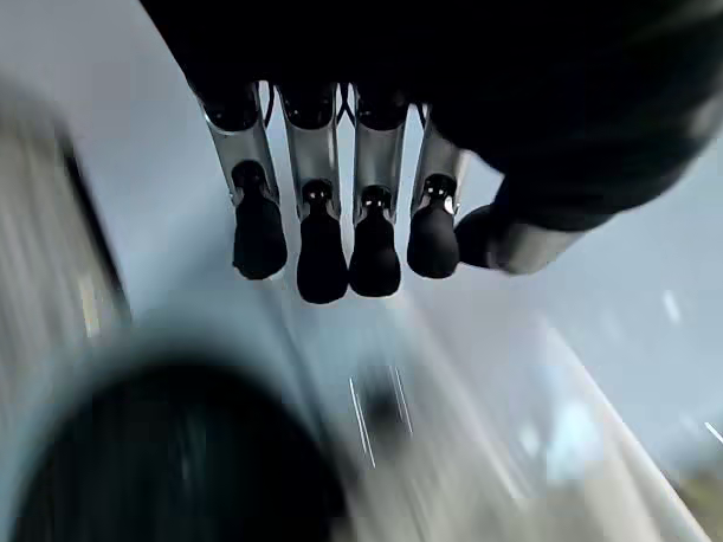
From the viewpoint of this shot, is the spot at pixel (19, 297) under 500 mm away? No
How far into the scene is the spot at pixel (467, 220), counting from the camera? 105 mm
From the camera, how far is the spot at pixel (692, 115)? 44 mm
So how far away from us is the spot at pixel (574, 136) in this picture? 51 mm
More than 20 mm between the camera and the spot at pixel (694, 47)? Yes
